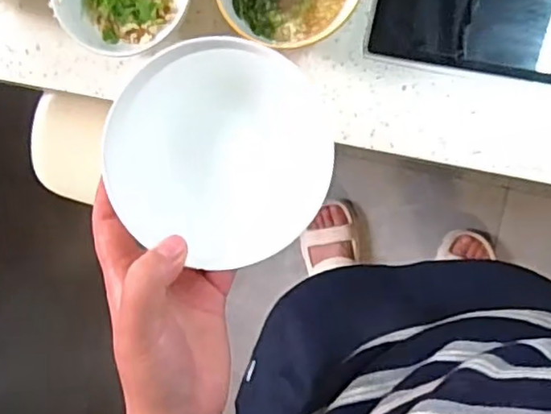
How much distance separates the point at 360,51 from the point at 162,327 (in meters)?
0.355

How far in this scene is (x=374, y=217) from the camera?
1466 millimetres

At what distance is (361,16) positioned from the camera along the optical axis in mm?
581

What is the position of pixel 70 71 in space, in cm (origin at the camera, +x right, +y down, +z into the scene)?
(-21.1, -14.0, 61.1)

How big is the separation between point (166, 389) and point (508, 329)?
0.215 m

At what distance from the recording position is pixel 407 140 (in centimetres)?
59.0

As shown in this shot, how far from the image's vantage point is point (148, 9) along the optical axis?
56.6 cm

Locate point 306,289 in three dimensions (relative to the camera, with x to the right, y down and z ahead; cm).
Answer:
(3.4, 9.6, 74.5)

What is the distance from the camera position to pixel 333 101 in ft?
1.940

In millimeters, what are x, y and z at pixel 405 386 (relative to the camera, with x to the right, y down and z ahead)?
(77, 106, 383)

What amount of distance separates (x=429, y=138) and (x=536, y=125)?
9.3cm

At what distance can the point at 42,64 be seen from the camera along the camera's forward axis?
0.611 m

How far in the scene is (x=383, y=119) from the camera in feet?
1.938

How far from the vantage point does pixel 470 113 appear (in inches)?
22.96

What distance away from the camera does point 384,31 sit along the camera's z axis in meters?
0.580

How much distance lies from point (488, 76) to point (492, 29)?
42 millimetres

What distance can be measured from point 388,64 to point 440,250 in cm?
87.7

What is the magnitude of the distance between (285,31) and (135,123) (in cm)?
24.3
